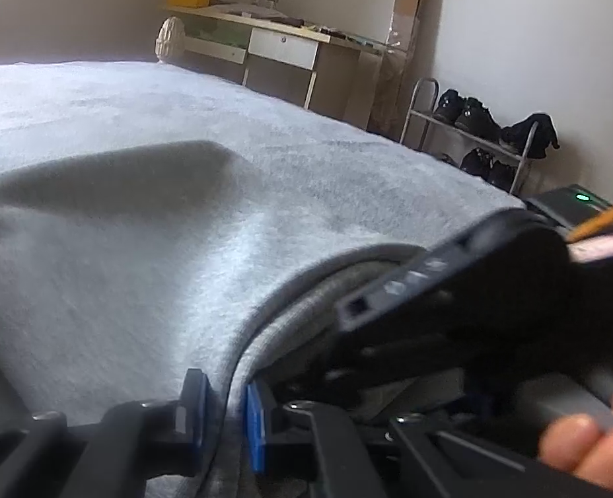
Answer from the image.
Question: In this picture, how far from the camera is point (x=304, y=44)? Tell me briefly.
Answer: Estimated at 1.648 m.

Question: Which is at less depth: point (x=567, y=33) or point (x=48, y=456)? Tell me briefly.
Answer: Point (x=48, y=456).

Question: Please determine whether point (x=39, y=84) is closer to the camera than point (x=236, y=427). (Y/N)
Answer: N

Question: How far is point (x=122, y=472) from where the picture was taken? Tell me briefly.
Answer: Close to 0.067 m.

